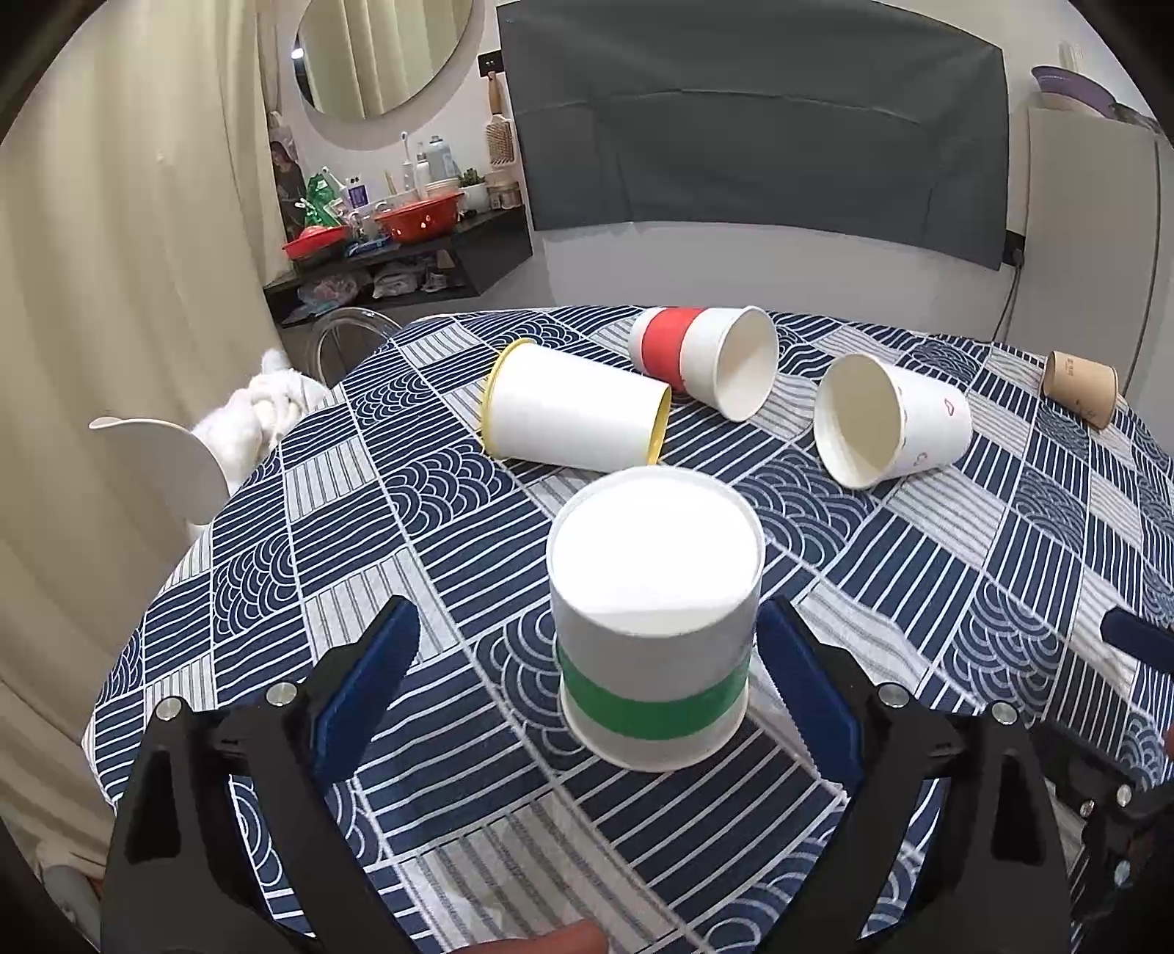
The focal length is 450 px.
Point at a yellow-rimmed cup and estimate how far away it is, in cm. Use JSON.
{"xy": [552, 405], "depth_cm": 23.2}
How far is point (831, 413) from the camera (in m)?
0.243
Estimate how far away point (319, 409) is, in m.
0.376
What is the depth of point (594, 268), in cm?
100.3
